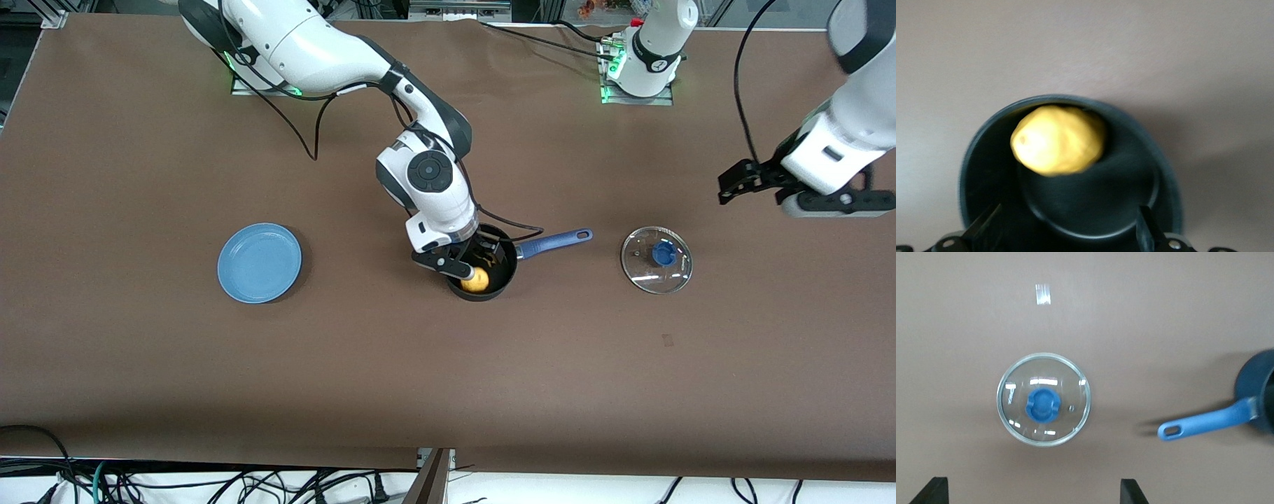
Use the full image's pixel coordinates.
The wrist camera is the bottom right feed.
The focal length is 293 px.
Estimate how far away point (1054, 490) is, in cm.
56.9
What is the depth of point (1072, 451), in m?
0.56
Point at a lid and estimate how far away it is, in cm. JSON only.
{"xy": [1043, 409], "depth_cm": 51.6}
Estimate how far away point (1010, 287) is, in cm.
52.0
